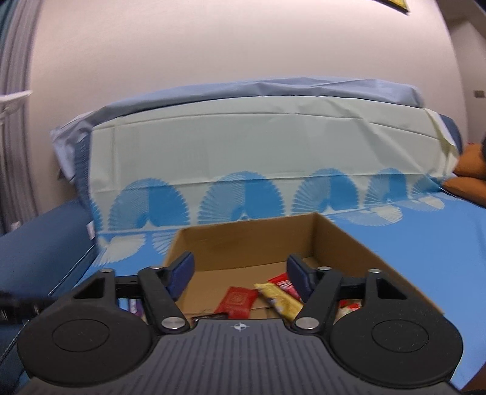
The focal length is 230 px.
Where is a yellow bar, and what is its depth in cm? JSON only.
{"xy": [281, 299], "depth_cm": 31.4}
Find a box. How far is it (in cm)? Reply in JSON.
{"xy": [331, 243], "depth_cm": 37.5}
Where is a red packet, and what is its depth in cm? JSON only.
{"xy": [238, 299], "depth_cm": 33.7}
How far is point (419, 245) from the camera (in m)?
0.45
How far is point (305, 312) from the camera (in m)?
0.06
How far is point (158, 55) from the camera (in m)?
0.71
